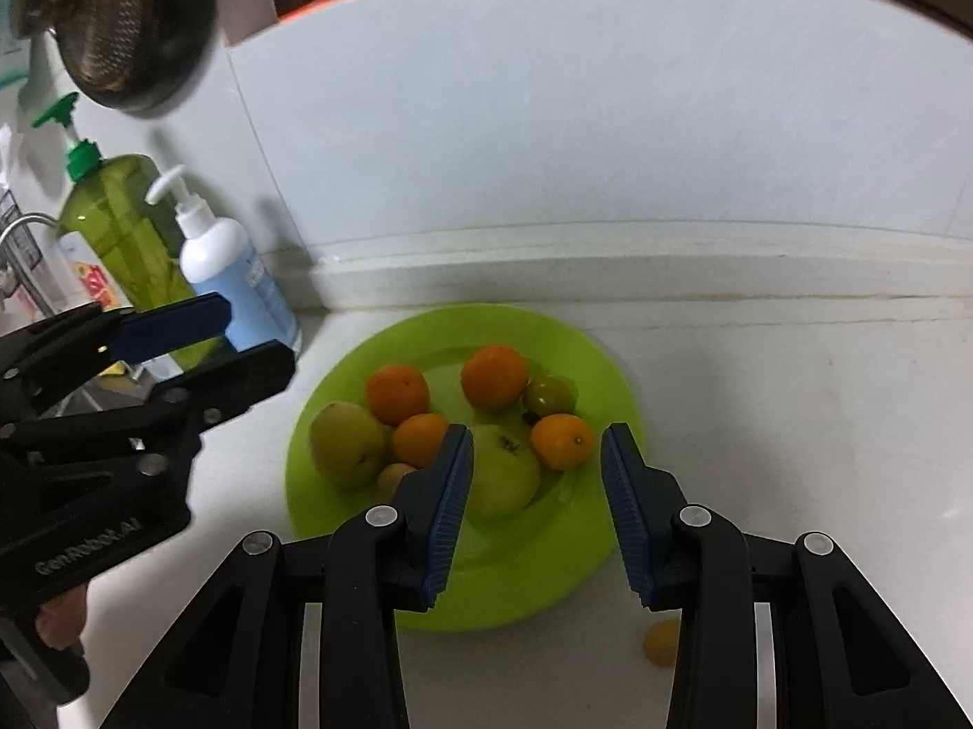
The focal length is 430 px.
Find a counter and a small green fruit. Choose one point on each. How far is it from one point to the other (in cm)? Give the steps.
Counter: at (600, 682), depth ≈ 15.0 cm
Small green fruit: at (550, 395), depth ≈ 24.4 cm
Offset in the image plane ≈ 13.3 cm
Depth offset = 24.4 - 15.0 = 9.4 cm
Straight-line distance = √(offset in the image plane² + depth offset²) = √(13.3² + 9.4²) = 16.3 cm
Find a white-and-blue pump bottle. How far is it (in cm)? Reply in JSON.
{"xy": [229, 266], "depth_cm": 24.3}
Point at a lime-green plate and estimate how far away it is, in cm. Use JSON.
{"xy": [587, 357], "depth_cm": 27.1}
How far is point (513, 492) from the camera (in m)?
0.193
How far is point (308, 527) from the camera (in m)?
0.203
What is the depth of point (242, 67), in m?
0.214
